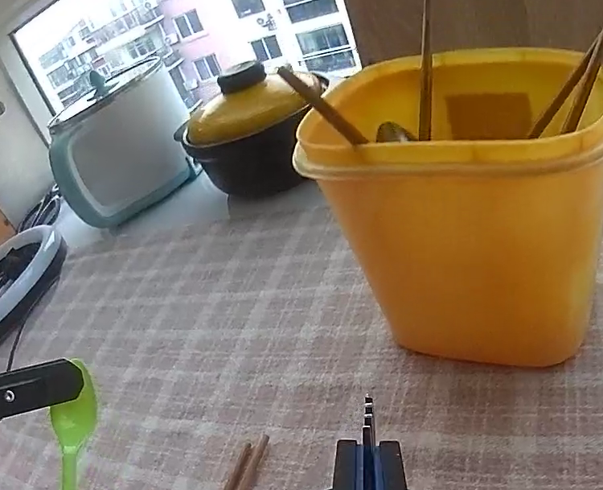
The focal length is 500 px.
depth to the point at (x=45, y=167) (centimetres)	80.6
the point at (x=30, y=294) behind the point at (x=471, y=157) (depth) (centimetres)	35.0
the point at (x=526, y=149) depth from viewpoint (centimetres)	15.3
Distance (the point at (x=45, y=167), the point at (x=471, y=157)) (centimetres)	83.6
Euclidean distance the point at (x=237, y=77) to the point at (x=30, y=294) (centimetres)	33.2
